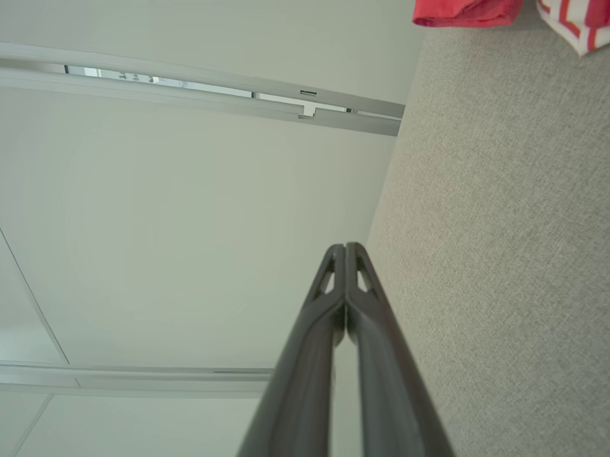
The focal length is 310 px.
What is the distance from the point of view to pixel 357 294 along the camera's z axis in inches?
3.24

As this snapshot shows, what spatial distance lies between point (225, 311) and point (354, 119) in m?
0.712

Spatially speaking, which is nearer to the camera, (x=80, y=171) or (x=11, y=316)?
(x=80, y=171)

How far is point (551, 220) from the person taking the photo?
15.6 cm

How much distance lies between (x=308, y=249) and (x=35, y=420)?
97.6 cm

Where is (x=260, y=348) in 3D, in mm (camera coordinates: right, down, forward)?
(-156, 429, 1152)

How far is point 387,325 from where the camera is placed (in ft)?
0.236

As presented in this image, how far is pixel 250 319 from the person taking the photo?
3.496ft

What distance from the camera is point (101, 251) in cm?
88.3

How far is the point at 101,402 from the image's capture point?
1055 millimetres

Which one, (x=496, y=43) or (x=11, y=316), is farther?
(x=11, y=316)

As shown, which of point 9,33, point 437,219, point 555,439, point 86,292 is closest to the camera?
point 555,439

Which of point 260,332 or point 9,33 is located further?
point 260,332

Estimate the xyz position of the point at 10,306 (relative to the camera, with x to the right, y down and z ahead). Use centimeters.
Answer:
(-87.8, 23.5, 99.3)

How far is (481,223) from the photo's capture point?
0.694 feet

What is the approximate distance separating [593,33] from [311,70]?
599 millimetres

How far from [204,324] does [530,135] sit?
1.065 meters

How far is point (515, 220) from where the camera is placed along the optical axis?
0.592 feet

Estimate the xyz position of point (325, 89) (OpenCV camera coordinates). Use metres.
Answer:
(0.045, -0.304, 0.683)

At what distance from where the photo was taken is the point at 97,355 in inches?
44.00

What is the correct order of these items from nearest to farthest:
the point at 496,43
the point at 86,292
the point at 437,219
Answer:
the point at 496,43 < the point at 437,219 < the point at 86,292

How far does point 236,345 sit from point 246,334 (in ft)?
0.233

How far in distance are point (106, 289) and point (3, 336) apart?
45.0 cm
